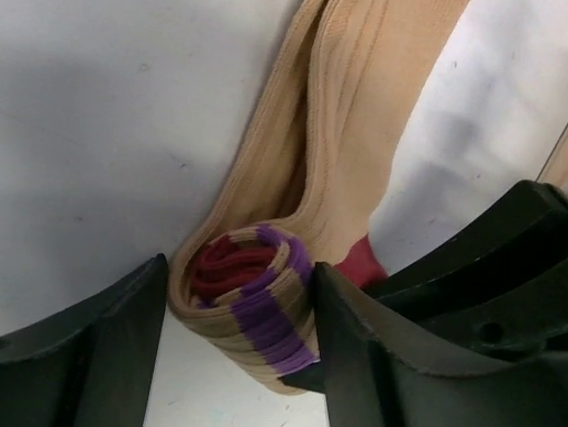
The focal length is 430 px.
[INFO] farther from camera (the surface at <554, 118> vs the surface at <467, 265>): The surface at <554, 118>
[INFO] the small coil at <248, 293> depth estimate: 5 inches
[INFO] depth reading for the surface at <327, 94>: 6 inches
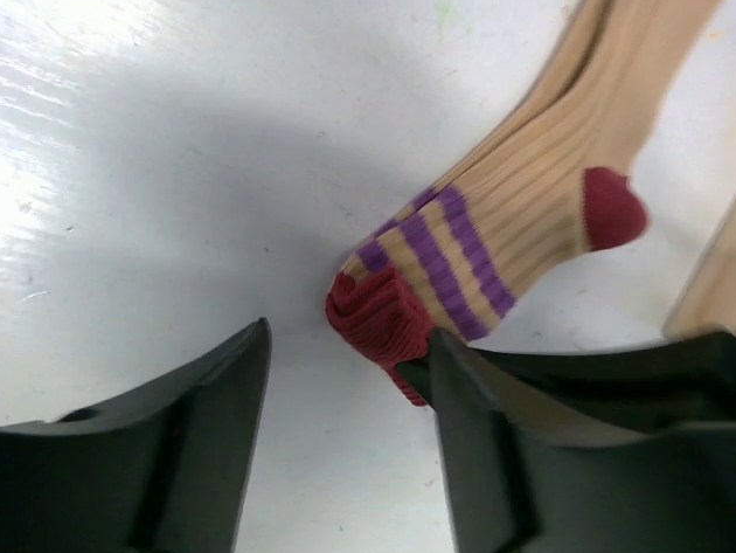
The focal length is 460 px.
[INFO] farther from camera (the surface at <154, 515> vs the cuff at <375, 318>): The cuff at <375, 318>
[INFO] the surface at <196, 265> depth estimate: 7 inches
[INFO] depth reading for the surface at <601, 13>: 8 inches
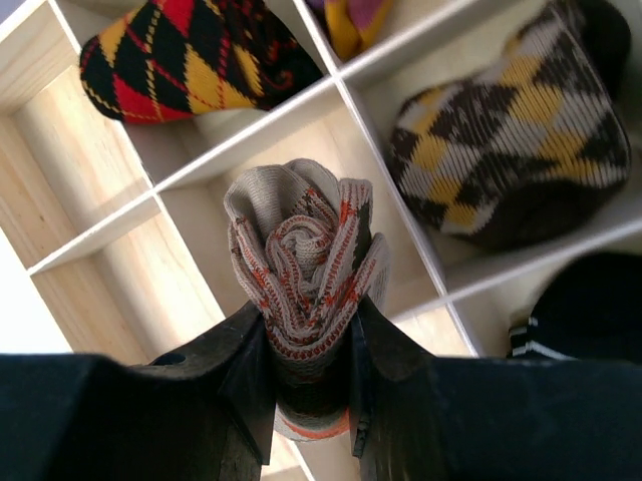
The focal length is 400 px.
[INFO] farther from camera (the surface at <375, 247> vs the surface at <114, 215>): The surface at <114, 215>
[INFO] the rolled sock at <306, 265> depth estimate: 5 inches
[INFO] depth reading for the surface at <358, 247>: 5 inches
